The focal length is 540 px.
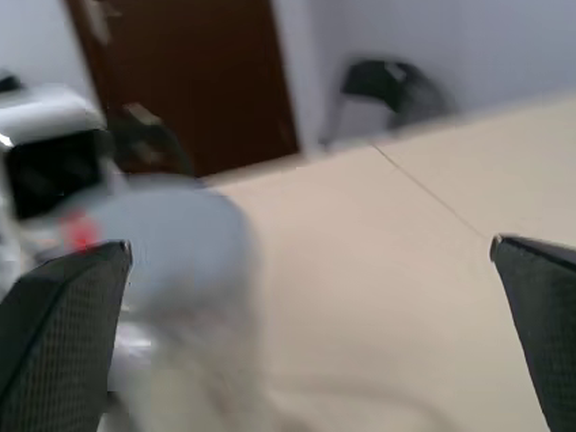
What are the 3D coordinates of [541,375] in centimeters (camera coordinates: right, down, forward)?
(4.0, 2.5, 8.5)

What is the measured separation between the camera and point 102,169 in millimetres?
208

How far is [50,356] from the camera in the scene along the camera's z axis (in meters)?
0.07

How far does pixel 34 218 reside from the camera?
0.20 metres

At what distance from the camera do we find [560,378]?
0.259 ft

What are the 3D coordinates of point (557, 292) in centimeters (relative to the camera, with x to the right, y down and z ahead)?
(4.0, 1.1, 8.0)

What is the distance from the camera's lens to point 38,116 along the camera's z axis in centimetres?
19.1

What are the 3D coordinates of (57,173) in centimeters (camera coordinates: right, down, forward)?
(-8.7, -1.6, 20.0)

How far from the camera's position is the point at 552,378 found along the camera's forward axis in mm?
81

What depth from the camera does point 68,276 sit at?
0.07 meters

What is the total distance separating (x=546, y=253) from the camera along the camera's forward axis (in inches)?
3.34

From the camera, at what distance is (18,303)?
0.07 metres
